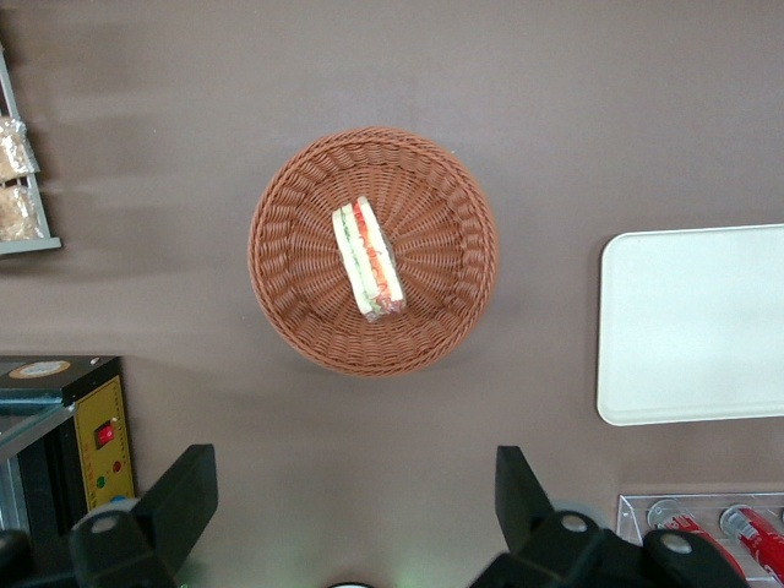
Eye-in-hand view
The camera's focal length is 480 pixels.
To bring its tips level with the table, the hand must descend 461 mm.
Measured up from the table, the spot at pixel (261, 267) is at 48 mm.
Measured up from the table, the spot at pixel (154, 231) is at 0 mm.
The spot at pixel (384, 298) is 122 mm above the table.
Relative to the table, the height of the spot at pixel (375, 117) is 0 mm.
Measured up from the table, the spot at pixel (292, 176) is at 47 mm.
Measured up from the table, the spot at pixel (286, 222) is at 21 mm.
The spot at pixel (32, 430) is 166 mm above the table.
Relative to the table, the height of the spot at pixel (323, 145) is 53 mm.
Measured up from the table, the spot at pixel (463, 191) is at 51 mm.
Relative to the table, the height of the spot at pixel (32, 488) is 139 mm.
